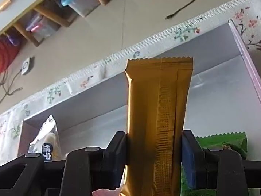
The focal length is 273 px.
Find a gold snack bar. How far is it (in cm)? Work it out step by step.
Pixel: (156, 123)
Edges: (127, 131), (181, 135)
Apparent size = sqrt((181 - 127)^2 + (135 - 131)^2) = 54 px
True size: about 2.5 cm
Distance = focal length * true size / apparent size = 273 * 2.5 / 54 = 12.6 cm
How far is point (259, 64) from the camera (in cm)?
22.3
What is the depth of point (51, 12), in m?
1.132
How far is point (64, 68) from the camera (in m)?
1.027
